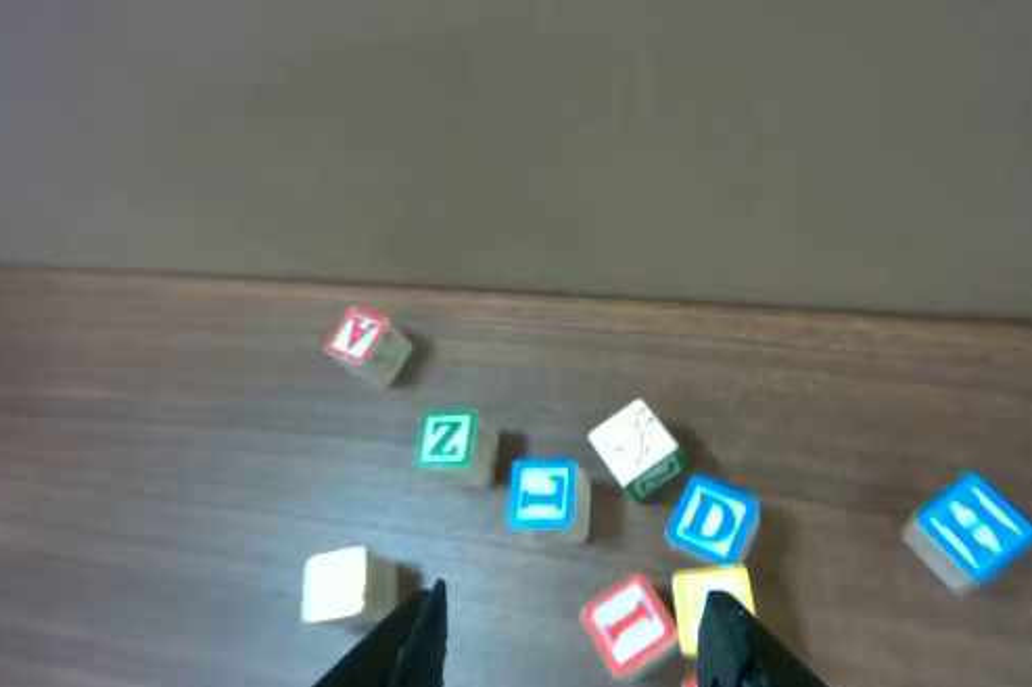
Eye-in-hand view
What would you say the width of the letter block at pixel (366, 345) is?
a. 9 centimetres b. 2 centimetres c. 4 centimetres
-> c.
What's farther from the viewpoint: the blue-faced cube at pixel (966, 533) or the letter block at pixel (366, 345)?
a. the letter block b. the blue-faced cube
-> a.
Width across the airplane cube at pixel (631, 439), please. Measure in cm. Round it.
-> 3 centimetres.
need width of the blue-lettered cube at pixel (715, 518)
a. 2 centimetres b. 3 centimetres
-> b.
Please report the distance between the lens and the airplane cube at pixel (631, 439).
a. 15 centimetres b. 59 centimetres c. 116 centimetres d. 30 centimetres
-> d.
